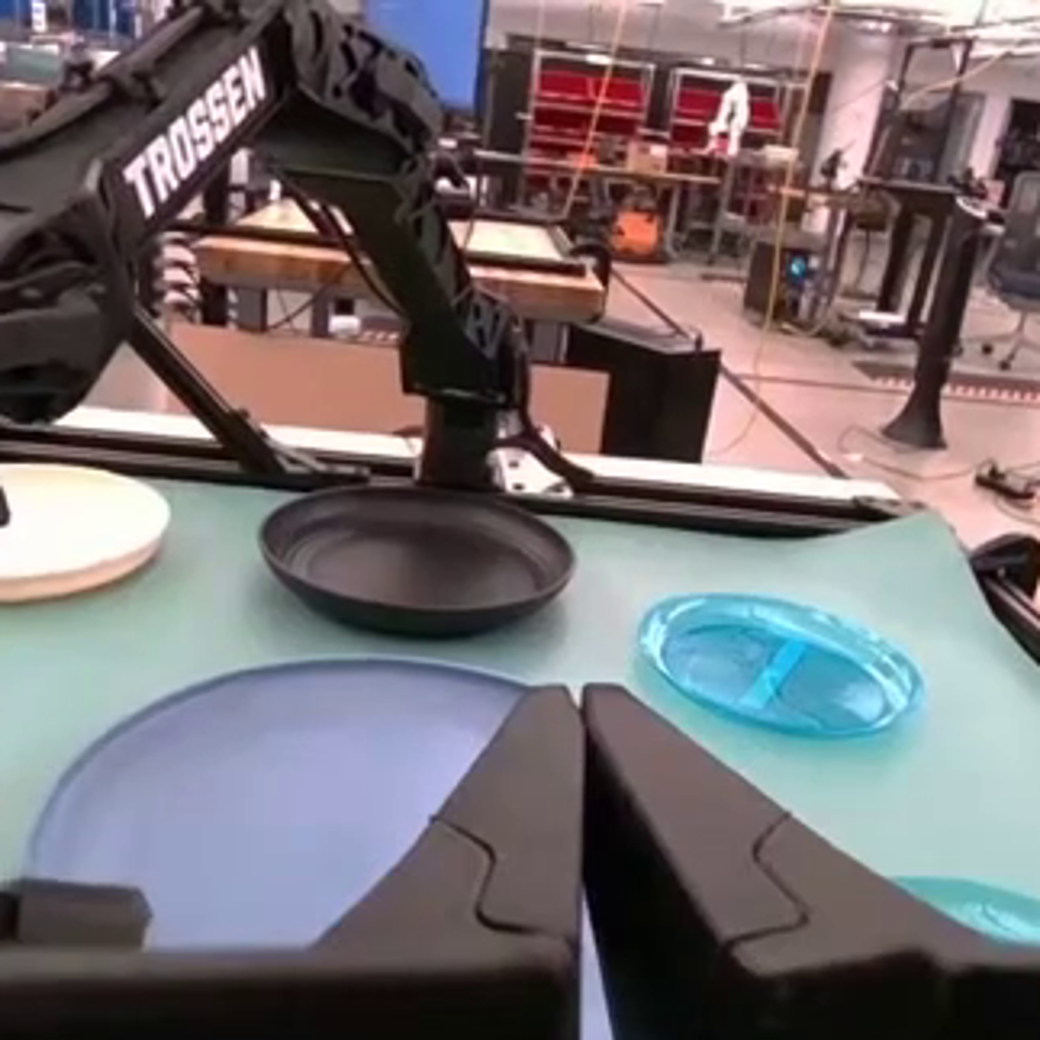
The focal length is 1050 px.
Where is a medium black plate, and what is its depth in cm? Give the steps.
Pixel: (416, 561)
Edge pixels: (268, 561), (574, 561)
Size in pixels = 574 - 268 = 306 px
Physical size ~ 19.1 cm
Depth = focal length * physical size / size in pixels = 1050 * 19.1 / 306 = 65.5 cm
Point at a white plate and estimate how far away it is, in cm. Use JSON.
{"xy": [78, 536], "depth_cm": 63.7}
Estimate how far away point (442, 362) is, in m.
0.70
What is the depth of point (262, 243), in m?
2.02
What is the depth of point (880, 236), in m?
4.81
